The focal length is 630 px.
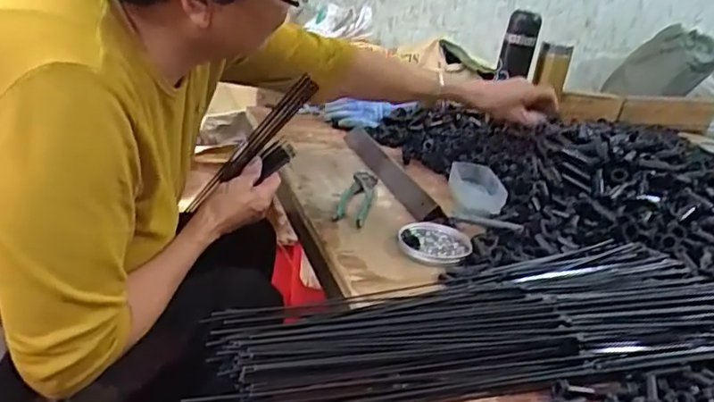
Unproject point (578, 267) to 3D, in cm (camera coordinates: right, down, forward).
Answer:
(24.8, 7.4, 71.1)

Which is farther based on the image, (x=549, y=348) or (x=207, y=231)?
(x=207, y=231)

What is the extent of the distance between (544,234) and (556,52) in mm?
517

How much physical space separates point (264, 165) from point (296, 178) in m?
0.057

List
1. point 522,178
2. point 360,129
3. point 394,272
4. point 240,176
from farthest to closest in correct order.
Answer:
point 360,129 → point 522,178 → point 240,176 → point 394,272

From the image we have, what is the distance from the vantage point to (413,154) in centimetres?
103.9

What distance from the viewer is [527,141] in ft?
3.368

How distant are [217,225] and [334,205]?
15.6cm

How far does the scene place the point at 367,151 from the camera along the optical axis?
1.019 meters

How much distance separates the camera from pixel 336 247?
2.418ft

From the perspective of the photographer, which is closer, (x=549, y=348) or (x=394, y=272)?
(x=549, y=348)

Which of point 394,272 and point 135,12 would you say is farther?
point 394,272

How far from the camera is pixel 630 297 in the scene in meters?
0.657

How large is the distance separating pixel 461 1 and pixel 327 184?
2.100 meters

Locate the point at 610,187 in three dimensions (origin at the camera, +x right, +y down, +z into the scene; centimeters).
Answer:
(37.0, -2.0, 92.6)

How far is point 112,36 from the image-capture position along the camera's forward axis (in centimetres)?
57.4

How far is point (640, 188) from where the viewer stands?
3.005 ft

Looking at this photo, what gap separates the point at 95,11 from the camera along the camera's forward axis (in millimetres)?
566

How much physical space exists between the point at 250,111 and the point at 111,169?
641 millimetres

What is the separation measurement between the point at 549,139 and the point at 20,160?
2.590 feet

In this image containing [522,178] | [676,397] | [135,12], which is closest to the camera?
[676,397]

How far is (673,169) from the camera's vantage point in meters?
0.955

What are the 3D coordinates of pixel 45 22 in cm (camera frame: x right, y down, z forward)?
(-26.3, -15.0, 53.5)
